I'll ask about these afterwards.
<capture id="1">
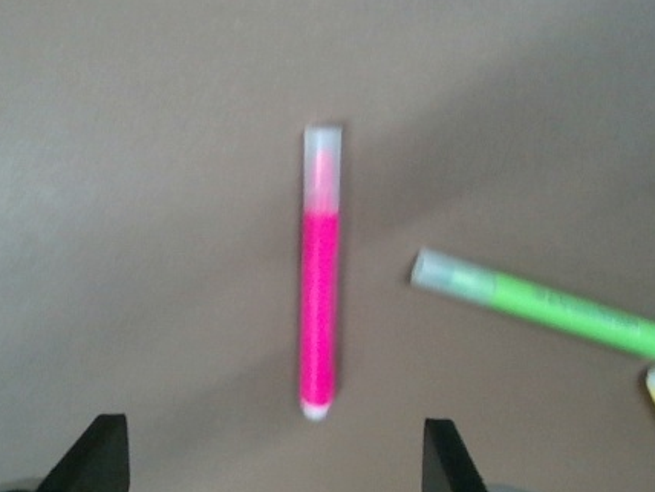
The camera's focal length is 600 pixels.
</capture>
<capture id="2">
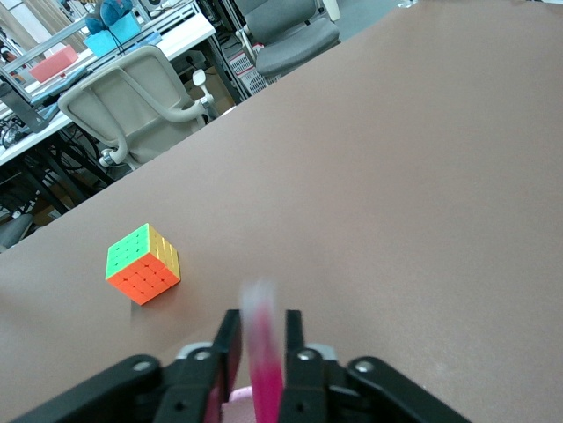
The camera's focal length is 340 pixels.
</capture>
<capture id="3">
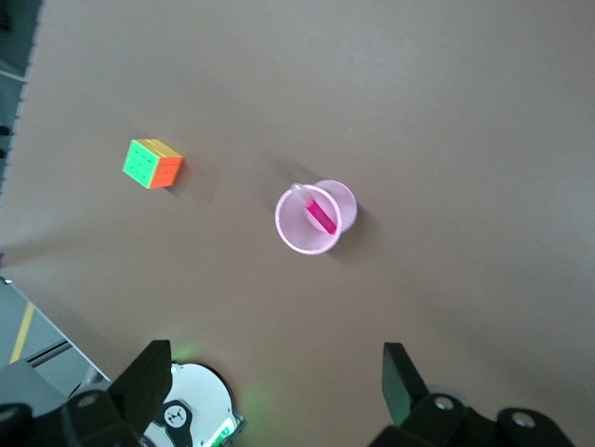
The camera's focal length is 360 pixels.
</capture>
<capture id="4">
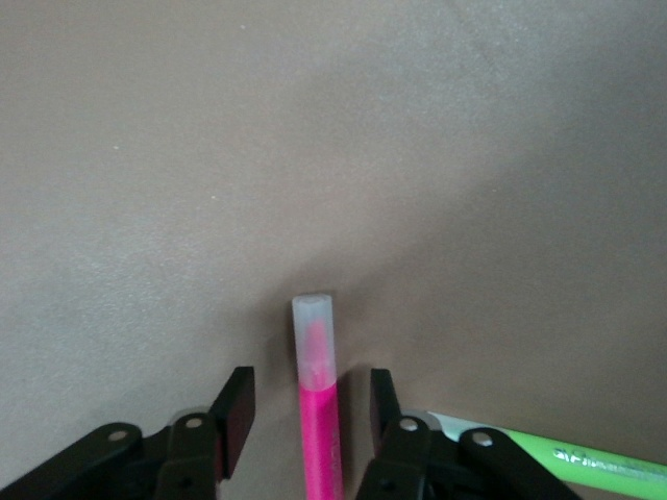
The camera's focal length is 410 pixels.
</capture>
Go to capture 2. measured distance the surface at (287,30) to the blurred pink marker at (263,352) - 2190 mm
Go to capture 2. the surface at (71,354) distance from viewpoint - 409 mm
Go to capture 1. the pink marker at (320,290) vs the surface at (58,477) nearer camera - the surface at (58,477)
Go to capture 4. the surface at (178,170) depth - 158 mm
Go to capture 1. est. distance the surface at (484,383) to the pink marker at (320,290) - 97 mm
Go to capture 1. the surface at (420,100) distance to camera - 253 mm
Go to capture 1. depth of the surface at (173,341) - 277 mm
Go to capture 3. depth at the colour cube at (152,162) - 576 mm
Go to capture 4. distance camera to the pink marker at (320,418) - 163 mm
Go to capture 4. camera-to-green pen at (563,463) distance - 170 mm
